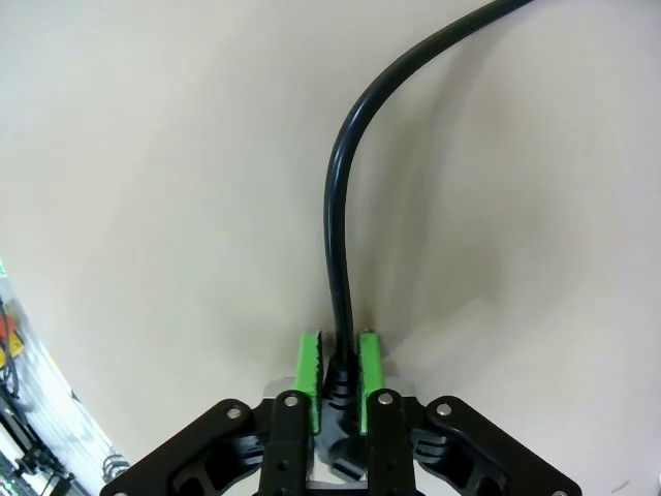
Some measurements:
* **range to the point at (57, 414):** 0.481 m.
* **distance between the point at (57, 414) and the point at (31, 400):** 0.077 m.
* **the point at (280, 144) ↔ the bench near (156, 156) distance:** 0.056 m.
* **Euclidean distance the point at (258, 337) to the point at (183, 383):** 0.061 m.
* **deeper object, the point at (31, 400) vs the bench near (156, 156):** The point at (31, 400).
